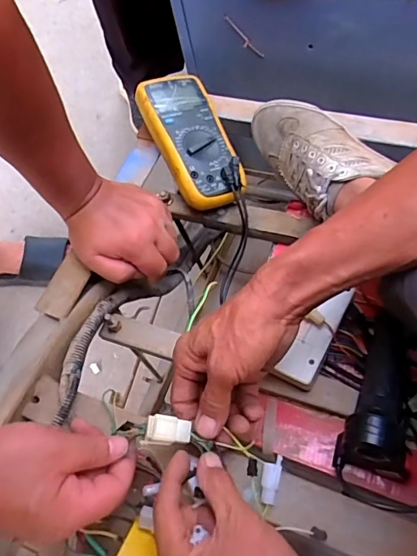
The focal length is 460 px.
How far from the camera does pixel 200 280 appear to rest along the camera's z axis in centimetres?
75.0

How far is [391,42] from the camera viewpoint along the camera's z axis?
0.509 m

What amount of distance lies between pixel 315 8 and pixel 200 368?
0.423 m

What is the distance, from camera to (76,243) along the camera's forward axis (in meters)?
0.485

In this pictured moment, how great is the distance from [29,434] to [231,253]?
0.460 metres

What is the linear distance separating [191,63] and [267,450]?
51.7 centimetres

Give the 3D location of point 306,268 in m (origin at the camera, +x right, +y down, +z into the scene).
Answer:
(0.074, -0.008, 0.341)

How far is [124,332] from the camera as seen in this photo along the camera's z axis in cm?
51.0

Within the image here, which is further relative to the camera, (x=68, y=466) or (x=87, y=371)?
(x=87, y=371)

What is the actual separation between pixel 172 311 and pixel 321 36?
1.983ft

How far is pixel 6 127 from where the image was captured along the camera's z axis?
38.6 centimetres

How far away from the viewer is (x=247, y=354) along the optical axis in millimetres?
348

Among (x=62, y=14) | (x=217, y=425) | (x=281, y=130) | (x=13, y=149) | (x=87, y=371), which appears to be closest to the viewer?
(x=217, y=425)

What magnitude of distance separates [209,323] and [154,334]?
0.494 ft

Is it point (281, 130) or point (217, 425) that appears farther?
point (281, 130)

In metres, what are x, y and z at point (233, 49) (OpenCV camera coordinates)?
(0.034, -0.304, 0.595)

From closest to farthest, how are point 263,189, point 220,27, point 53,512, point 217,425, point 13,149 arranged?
1. point 53,512
2. point 217,425
3. point 13,149
4. point 220,27
5. point 263,189

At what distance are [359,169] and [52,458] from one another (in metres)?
0.366

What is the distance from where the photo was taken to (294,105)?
1.691ft

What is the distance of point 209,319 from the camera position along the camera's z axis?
0.371m

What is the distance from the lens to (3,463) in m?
0.312

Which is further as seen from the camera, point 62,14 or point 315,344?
point 62,14

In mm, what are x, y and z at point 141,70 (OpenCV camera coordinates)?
(-154, -487, 1058)
